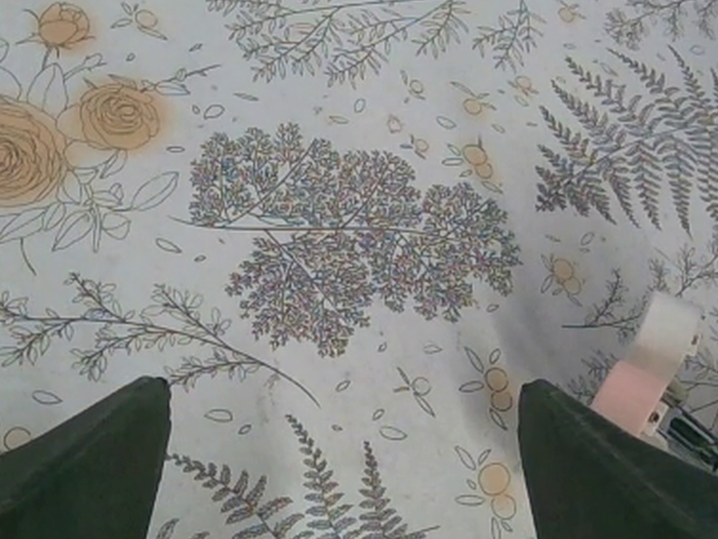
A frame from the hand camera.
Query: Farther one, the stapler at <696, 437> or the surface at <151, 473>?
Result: the stapler at <696, 437>
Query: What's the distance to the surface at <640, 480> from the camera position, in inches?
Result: approx. 3.6 in
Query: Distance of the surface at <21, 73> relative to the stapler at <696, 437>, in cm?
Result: approx. 27.5 cm
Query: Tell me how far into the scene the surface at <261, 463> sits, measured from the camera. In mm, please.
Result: approx. 231 mm
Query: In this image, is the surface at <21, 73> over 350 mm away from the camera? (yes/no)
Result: no
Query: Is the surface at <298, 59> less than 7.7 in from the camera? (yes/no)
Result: no
